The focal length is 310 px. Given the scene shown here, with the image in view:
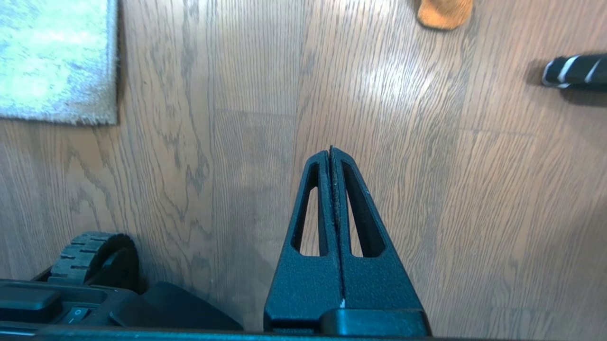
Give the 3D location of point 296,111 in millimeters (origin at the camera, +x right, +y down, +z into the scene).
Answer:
(-10, -89, 467)

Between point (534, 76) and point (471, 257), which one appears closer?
point (534, 76)

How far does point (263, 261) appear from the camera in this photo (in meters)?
0.53

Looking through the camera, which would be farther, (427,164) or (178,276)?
(178,276)

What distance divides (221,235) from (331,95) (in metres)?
0.29

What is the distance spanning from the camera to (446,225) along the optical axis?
50.7cm

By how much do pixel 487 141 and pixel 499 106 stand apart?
56 millimetres

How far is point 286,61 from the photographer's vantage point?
0.45 metres

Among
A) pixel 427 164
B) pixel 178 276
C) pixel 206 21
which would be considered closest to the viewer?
pixel 206 21

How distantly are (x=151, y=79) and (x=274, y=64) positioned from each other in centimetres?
18.8

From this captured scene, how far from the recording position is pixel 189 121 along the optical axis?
47.5 centimetres

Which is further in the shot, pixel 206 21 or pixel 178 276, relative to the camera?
pixel 178 276

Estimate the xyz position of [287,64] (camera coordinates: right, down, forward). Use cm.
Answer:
(-2.2, -15.4, 45.0)

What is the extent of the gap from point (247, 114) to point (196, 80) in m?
0.09

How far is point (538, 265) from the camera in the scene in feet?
1.70

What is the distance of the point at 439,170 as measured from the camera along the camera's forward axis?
48.5 cm

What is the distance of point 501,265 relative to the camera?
1.710 ft

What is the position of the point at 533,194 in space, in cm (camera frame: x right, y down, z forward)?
(37.7, 4.3, 48.7)

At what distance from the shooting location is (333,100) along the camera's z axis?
462 millimetres

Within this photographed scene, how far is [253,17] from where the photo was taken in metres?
0.44

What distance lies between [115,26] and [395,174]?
470 mm

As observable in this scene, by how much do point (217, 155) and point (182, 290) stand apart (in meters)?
0.23

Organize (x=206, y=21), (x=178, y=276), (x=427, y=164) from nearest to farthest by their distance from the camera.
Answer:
1. (x=206, y=21)
2. (x=427, y=164)
3. (x=178, y=276)
